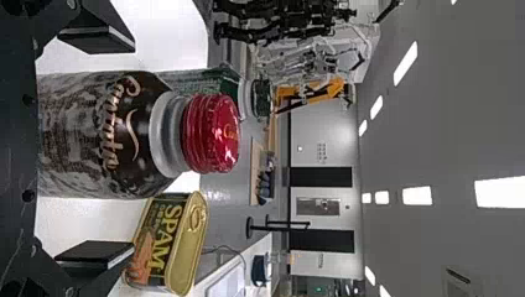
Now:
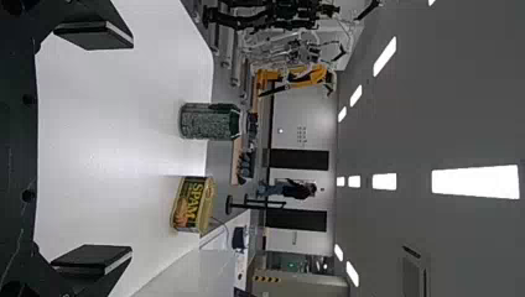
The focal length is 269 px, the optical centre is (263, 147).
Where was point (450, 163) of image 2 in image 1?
[496, 172]
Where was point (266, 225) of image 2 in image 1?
[290, 248]
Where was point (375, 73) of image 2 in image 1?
[396, 82]
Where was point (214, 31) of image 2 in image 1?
[226, 47]
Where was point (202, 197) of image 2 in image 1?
[180, 228]
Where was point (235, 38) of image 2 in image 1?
[248, 56]
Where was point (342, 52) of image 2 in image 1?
[360, 60]
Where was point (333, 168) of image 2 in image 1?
[357, 185]
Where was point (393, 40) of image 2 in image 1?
[413, 44]
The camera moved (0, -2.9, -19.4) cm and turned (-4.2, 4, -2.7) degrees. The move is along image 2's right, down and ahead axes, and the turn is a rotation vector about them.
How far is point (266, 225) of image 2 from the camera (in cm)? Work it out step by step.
Match in image 1: (290, 248)
Lens distortion: small
With the camera's turn undone = (290, 248) rotated by (4.2, -4, 2.7) degrees = (267, 226)
Disparity in x = 267 - 266 = 1 px, too small to triangulate
Estimated depth ~ 760.8 cm
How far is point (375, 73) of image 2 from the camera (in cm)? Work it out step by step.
Match in image 1: (396, 82)
Lens distortion: small
With the camera's turn undone = (396, 82) rotated by (4.2, -4, 2.7) degrees = (379, 69)
Disparity in x = 379 - 375 = 4 px, too small to triangulate
Estimated depth ~ 506.1 cm
